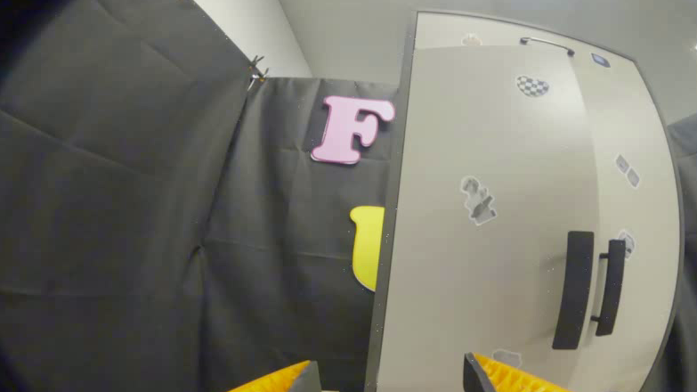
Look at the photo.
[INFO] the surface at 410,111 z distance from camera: 41.6cm.
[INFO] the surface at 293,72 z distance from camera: 249.6cm.
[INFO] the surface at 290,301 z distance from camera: 93.8cm.
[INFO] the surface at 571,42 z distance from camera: 38.7cm.
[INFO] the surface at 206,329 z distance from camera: 87.1cm.
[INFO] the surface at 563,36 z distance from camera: 39.6cm.
